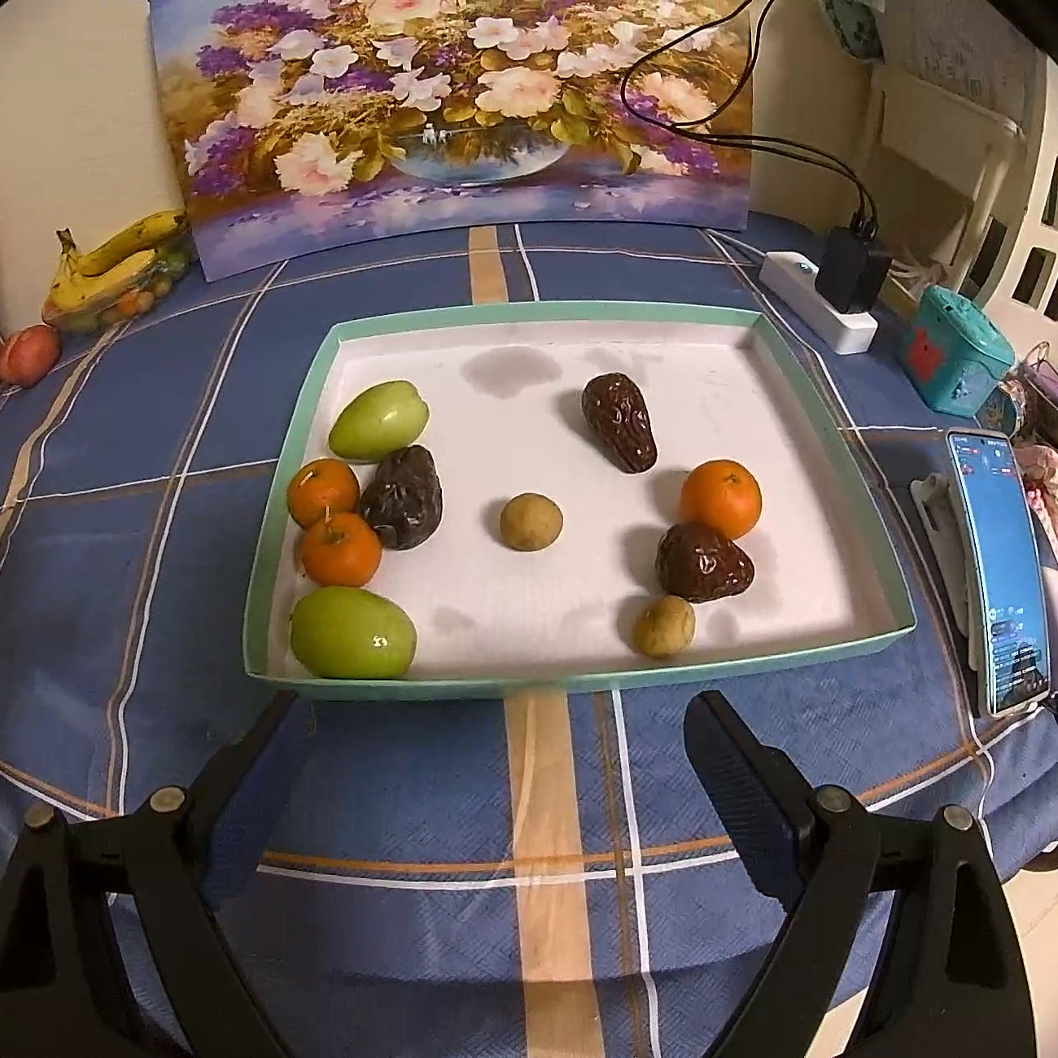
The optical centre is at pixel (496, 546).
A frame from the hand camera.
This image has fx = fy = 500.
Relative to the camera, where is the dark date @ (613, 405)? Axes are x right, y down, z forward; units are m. [0.058, -0.076, 0.236]
